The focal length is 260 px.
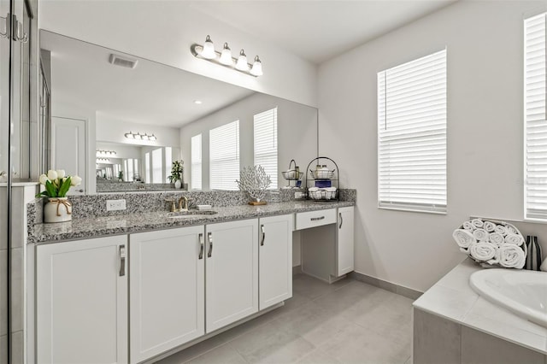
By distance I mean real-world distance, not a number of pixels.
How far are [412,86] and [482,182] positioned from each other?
3.39 feet

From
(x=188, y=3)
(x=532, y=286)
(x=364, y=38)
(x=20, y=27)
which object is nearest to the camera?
(x=20, y=27)

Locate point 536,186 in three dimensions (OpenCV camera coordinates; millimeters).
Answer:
(1809, 32, 1804)

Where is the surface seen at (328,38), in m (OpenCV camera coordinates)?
(0.56, -1.46, 2.65)

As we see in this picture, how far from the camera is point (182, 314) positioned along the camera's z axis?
1577mm

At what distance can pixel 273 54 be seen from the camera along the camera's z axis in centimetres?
277

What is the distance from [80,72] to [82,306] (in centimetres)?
146

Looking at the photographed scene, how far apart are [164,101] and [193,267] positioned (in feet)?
4.42

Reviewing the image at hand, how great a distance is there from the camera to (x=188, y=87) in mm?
2230

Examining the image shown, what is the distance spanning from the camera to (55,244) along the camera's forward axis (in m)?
1.20

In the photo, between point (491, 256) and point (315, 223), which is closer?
point (491, 256)

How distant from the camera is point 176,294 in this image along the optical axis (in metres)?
1.55

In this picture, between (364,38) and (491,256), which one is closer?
(491,256)

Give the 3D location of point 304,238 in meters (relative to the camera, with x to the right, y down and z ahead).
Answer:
(0.37, 0.68, 3.15)

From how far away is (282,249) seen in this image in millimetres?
2152

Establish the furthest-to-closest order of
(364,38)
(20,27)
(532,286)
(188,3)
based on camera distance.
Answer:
1. (364,38)
2. (188,3)
3. (532,286)
4. (20,27)

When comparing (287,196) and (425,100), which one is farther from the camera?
(287,196)

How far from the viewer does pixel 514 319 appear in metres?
1.14

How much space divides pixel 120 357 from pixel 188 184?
1.27 m

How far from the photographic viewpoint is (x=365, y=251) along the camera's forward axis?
2.81 meters

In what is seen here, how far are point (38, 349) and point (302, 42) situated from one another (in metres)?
3.01

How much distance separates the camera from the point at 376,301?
7.88 ft

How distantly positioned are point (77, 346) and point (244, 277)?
971 mm
